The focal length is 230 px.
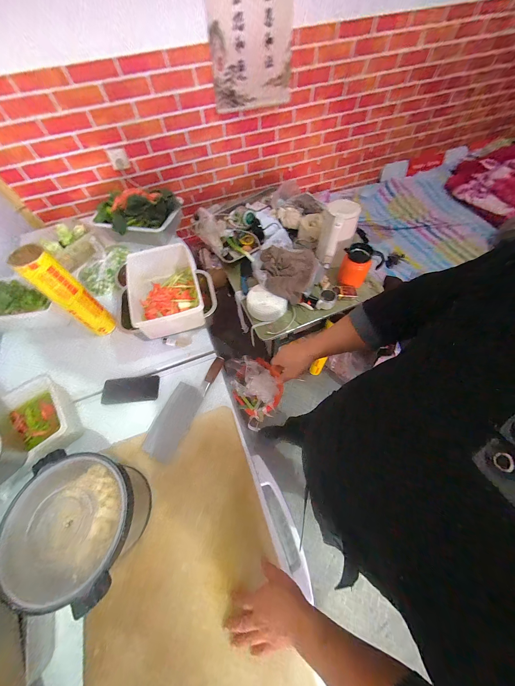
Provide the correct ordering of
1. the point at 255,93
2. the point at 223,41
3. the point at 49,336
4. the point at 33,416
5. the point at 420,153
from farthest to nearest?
the point at 420,153
the point at 255,93
the point at 223,41
the point at 49,336
the point at 33,416

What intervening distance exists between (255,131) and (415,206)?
1.097 meters

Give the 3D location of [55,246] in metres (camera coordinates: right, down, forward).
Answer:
(-0.814, -0.388, 0.932)

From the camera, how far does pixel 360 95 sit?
1.250 meters

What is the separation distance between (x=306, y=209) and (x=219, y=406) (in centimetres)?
94.6

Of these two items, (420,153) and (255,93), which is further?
(420,153)

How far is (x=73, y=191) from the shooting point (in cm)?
120.1

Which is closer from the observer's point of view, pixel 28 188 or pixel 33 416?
pixel 33 416

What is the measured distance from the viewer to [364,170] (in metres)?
1.604

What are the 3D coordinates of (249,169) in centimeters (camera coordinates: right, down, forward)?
(-4.4, -101.7, 135.4)

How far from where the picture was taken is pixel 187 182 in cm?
133.6

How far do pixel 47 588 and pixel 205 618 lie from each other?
0.291 meters

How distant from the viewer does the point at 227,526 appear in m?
0.536

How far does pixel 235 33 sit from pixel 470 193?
5.256 ft

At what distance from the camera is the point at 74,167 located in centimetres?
112.0

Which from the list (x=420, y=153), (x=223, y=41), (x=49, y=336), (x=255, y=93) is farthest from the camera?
(x=420, y=153)

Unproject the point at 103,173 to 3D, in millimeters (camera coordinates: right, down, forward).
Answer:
(-782, -861, 1176)

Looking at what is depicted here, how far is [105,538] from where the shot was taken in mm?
436

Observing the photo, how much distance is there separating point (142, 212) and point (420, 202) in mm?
1682

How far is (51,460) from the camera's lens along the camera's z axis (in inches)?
18.06

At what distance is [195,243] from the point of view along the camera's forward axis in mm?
1547

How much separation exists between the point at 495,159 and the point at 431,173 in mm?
336

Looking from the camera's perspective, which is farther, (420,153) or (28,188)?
(420,153)
